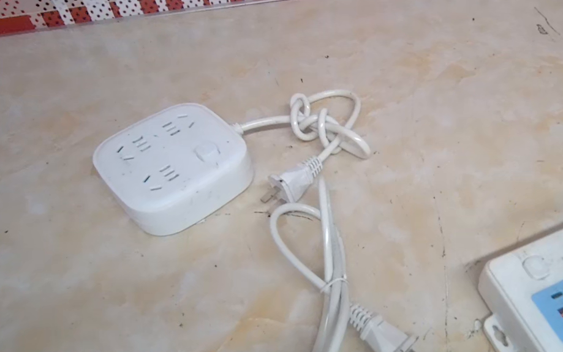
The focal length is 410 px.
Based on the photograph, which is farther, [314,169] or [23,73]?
[23,73]

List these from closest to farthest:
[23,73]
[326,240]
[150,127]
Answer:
1. [326,240]
2. [150,127]
3. [23,73]

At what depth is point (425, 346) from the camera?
0.244 meters

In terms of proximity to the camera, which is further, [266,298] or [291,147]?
[291,147]

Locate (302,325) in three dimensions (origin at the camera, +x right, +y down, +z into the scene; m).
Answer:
(0.014, 0.094, 0.271)

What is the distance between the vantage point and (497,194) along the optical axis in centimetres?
31.6

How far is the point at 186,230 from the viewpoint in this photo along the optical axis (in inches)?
13.49

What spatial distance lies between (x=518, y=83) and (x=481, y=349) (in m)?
0.289

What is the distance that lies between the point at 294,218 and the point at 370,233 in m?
0.061

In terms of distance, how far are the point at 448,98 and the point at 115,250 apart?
12.63 inches

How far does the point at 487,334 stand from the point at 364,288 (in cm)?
8.8

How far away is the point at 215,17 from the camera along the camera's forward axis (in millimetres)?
562

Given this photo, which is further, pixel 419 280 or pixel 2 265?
pixel 2 265

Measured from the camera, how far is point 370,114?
1.333 ft

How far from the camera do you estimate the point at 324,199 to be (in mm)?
283

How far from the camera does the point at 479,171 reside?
33.5cm

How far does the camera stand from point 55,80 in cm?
50.5

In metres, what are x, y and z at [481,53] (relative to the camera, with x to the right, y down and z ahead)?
(0.227, -0.131, 0.451)

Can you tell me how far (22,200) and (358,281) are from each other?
27.8cm

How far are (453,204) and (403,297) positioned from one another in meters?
0.092

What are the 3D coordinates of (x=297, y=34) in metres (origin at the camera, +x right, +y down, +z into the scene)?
(0.025, -0.151, 0.518)

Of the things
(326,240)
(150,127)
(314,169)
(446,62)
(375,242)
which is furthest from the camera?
(446,62)

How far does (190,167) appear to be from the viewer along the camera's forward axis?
0.342 metres
